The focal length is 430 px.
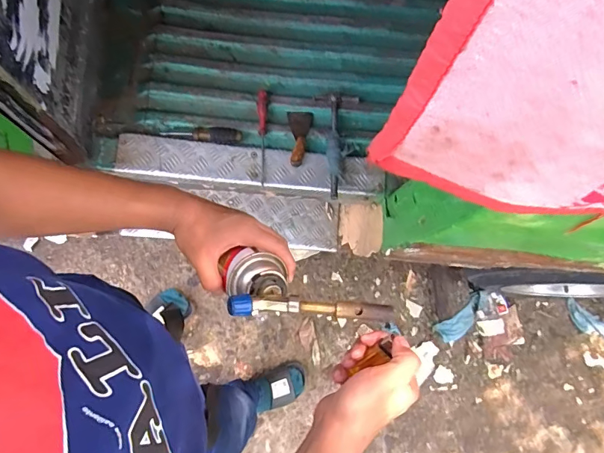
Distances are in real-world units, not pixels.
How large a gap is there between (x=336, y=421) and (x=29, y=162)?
35.9 cm

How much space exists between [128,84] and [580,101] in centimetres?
85.8

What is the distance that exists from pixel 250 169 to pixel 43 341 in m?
0.685

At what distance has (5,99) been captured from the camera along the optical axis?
0.611 meters

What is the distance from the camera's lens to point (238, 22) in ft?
3.238

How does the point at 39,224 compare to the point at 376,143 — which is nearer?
the point at 39,224

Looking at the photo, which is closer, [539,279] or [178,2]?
[178,2]

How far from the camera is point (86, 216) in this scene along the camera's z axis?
410 millimetres

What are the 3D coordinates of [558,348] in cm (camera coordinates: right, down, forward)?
(77.9, 37.3, 137.9)

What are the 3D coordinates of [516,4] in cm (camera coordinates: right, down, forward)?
(14.2, -14.8, 29.9)

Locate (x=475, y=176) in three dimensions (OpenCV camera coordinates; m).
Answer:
(0.194, -0.056, 0.502)

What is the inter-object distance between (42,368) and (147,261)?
3.641 feet

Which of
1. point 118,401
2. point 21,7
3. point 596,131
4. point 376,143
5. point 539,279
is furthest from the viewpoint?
point 539,279

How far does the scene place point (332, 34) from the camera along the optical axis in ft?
3.316

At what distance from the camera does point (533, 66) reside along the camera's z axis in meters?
0.339

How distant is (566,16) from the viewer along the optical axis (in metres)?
0.292

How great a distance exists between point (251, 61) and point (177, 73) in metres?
0.170

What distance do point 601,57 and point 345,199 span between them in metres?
0.674

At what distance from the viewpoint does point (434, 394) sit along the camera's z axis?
1355 millimetres

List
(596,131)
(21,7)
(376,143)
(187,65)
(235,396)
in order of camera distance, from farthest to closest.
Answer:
(187,65) > (235,396) > (21,7) > (376,143) > (596,131)

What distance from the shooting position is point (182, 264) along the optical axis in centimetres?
131.8

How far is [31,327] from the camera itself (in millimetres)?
254

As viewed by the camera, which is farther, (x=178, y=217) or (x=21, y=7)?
(x=21, y=7)
